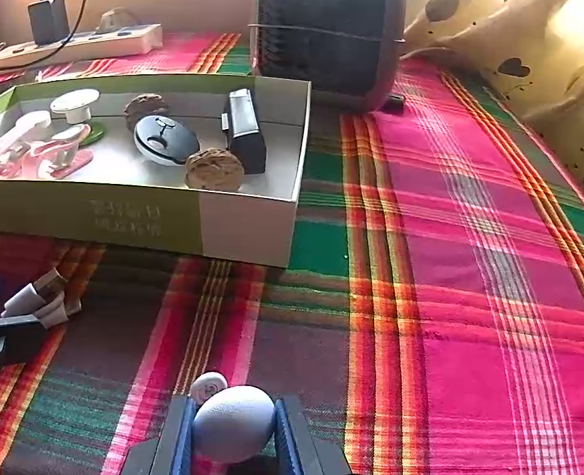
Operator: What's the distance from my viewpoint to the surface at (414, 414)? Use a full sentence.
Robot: Seen from the camera, the surface at (414, 414) lies at a depth of 5.2 in.
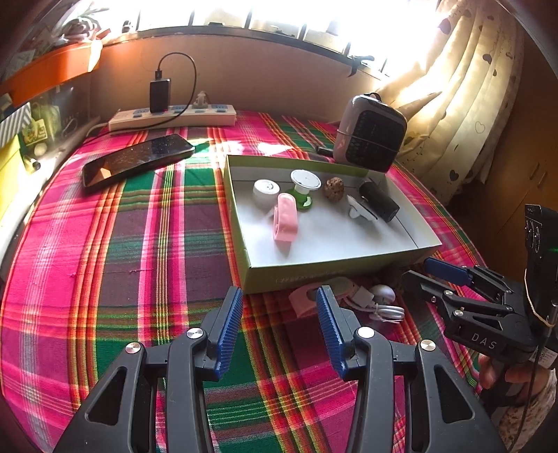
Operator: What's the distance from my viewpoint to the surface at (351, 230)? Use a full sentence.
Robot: Seen from the camera, the surface at (351, 230) lies at a depth of 9.2 in.
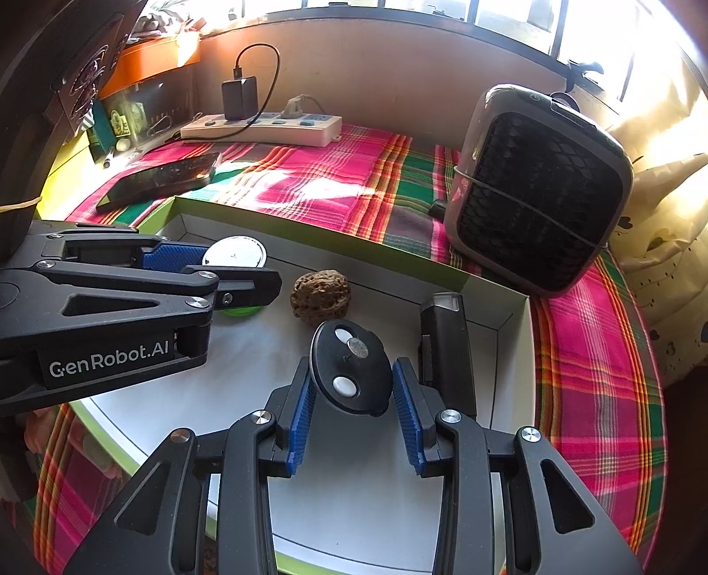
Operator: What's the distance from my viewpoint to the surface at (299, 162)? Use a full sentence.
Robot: Seen from the camera, the surface at (299, 162) lies at a depth of 10.4 in.
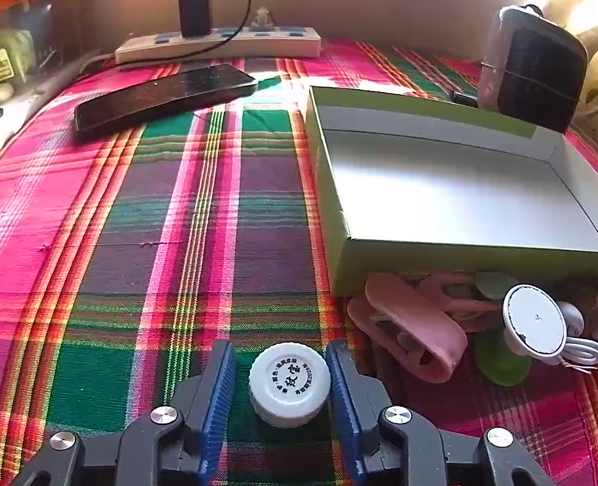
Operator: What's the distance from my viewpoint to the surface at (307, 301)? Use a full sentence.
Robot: Seen from the camera, the surface at (307, 301) lies at a depth of 5.7 in.
